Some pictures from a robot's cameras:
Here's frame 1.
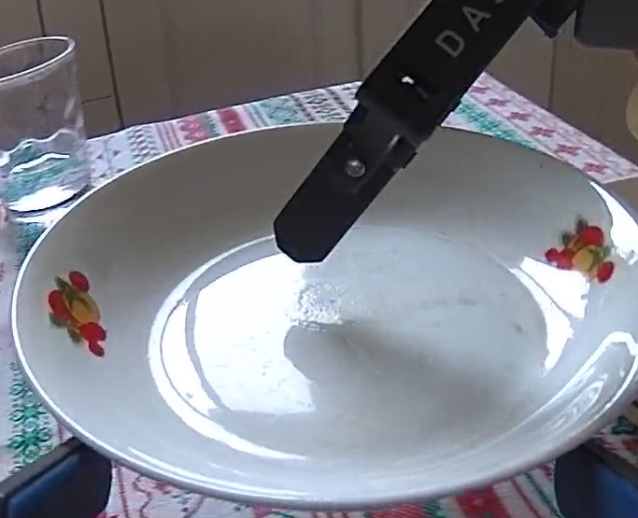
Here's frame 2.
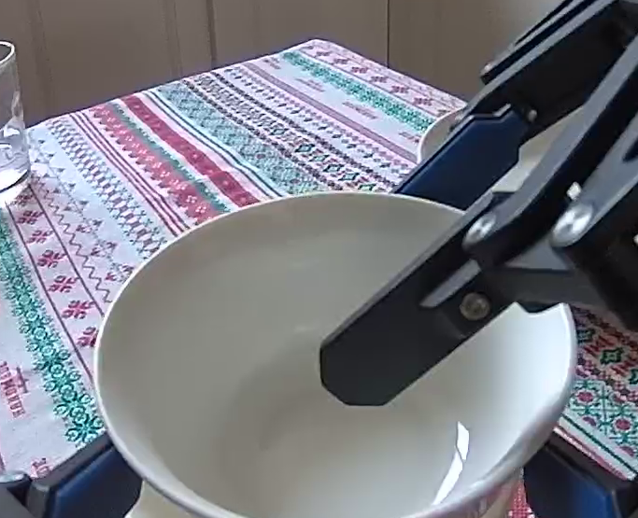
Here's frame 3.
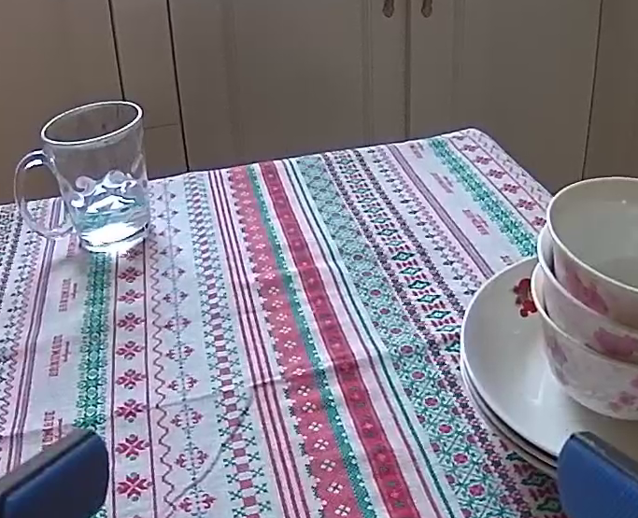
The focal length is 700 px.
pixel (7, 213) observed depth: 0.592 metres
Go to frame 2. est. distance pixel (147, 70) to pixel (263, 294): 0.995 metres
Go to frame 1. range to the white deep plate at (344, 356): 0.176 metres
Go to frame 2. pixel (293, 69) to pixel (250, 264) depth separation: 0.431 metres
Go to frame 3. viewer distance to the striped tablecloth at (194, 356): 0.419 metres
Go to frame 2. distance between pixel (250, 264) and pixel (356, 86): 0.423 metres
